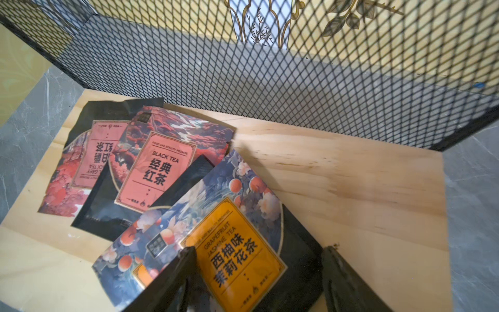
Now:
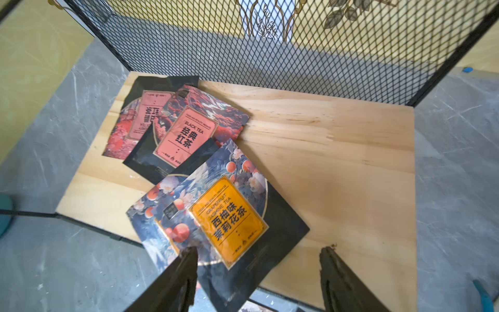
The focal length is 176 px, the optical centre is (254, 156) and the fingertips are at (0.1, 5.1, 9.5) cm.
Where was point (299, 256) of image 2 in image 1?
out of view
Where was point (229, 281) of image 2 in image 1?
out of view
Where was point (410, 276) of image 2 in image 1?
out of view
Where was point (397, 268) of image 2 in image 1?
out of view
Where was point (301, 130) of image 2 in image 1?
[295, 180]
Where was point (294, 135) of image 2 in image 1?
[286, 186]
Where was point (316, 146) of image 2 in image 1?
[315, 203]
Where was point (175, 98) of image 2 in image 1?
[134, 125]
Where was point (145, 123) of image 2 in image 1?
[95, 164]
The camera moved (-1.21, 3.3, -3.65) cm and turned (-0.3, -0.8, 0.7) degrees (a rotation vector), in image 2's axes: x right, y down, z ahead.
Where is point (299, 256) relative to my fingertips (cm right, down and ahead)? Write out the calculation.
In image 1: out of view, so can't triangulate
Depth by eye ~ 11.8 cm
Right of the camera ~ 3.0 cm
Down from the camera ~ 6.3 cm
From the fingertips = (right, down, depth) - fingertips = (3.0, 6.3, 11.8) - (0.1, 5.1, 9.5) = (2.9, 1.2, 2.3) cm
Would the fingertips close on that exact spot? no
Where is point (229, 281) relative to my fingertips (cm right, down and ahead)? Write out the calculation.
In image 1: out of view, so can't triangulate
Depth by eye ~ 11.7 cm
Right of the camera ~ -1.7 cm
Down from the camera ~ 7.7 cm
From the fingertips = (right, down, depth) - fingertips = (-1.7, 7.7, 11.7) - (0.1, 5.1, 9.5) = (-1.8, 2.6, 2.2) cm
Would the fingertips close on that exact spot? no
